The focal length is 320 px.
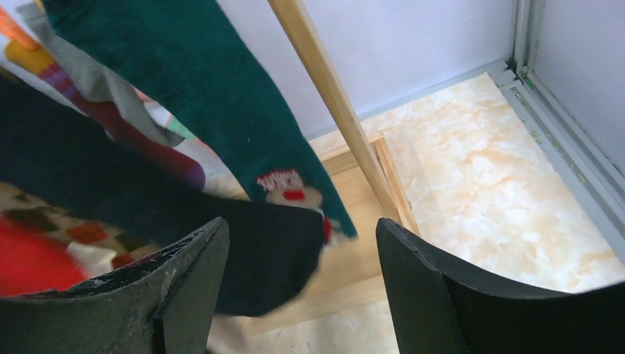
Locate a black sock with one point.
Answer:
[147, 192]

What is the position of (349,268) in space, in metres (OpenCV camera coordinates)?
(0.053, 0.128, 0.460)

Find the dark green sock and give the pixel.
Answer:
(184, 88)

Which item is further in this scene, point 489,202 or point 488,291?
point 489,202

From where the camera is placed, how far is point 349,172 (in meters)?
0.546

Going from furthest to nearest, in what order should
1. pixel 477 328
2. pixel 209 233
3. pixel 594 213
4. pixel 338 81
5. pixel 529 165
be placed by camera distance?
pixel 529 165 → pixel 594 213 → pixel 338 81 → pixel 209 233 → pixel 477 328

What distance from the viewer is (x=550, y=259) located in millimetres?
366

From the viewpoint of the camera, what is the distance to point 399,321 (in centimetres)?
11.4

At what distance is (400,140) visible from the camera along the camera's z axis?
543mm

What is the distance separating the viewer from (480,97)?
521 mm

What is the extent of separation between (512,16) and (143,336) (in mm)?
610

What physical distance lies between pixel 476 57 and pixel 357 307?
0.454m

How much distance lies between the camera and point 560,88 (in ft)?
1.469

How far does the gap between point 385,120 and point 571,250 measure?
0.331m

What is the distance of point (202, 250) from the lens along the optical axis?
0.111 m

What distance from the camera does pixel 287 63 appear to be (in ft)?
1.725

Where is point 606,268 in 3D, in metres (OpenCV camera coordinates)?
(0.319, 0.097, 0.343)

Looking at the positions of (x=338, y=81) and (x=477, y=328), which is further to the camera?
(x=338, y=81)

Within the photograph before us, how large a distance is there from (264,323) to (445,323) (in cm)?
40.4
